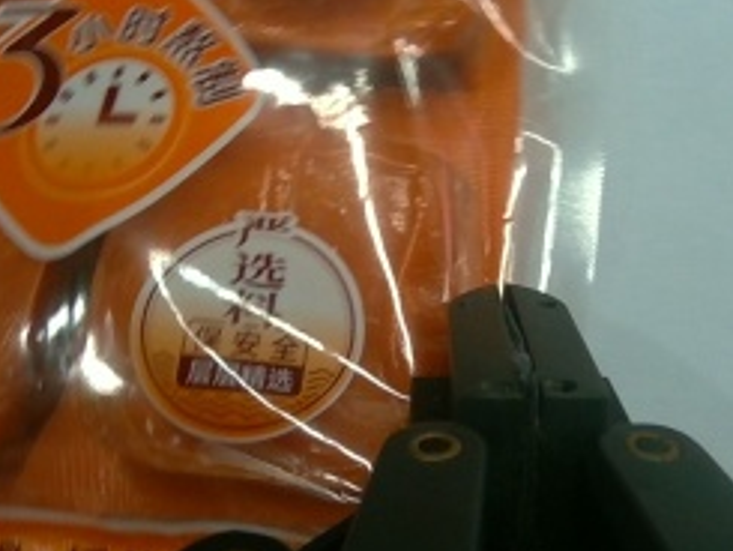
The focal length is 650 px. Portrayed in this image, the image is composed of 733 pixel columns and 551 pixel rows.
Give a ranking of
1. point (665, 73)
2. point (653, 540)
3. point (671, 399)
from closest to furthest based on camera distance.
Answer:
point (653, 540) → point (671, 399) → point (665, 73)

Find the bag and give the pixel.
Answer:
(183, 288)

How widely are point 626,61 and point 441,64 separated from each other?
0.05 m

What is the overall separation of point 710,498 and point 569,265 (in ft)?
0.23

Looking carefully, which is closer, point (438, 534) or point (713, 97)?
point (438, 534)

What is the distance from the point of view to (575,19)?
14.9 centimetres

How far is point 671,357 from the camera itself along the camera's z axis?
0.12m

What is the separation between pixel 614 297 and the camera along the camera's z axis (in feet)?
0.41

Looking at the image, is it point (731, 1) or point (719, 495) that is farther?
point (731, 1)

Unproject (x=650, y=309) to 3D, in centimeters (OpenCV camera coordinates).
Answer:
(5.6, 0.7, 12.2)

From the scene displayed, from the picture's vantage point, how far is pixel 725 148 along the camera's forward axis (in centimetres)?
12.8

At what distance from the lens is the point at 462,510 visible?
6.1cm

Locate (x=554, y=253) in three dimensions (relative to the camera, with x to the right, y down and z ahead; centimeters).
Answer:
(3.7, -0.4, 12.3)

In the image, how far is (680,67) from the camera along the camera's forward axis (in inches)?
5.39

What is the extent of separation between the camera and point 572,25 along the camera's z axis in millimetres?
148

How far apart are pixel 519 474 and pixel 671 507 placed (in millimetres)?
21

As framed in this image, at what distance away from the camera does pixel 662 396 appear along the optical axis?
116 mm
